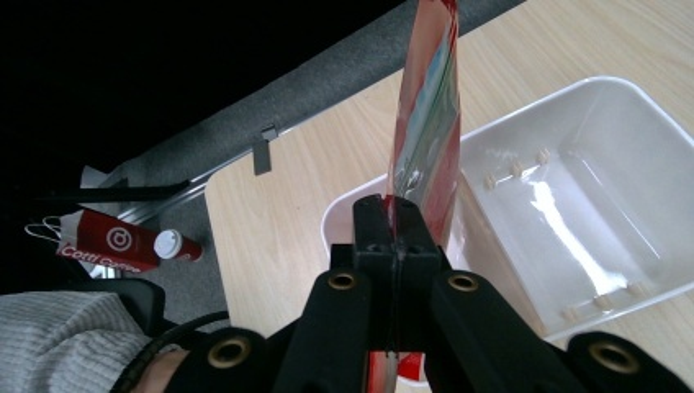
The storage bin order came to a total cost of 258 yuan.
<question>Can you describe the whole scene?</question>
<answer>A black gripper holds a shiny, mostly red package above a light wood-look table, next to a white plastic bin. Off to the left, beyond the table, there is a red coffee shop bag and a red paper cup with a white lid on a grey floor. Part of a person in a grey ribbed sleeve can be seen in the lower left.</answer>
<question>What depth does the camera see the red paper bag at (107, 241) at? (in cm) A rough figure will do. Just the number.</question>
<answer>111</answer>
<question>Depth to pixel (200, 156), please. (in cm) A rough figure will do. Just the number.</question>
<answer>132</answer>
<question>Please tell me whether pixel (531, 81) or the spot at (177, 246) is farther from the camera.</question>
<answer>spot at (177, 246)</answer>
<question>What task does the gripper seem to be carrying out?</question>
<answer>It seems to be holding a shiny, mostly red package over or near a white plastic bin, perhaps to put it in or take it out.</answer>
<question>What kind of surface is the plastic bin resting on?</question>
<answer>It is resting on a table with a light wood-grain top.</answer>
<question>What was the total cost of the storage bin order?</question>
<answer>258 yuan</answer>
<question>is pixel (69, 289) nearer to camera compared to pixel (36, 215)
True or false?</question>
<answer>true</answer>
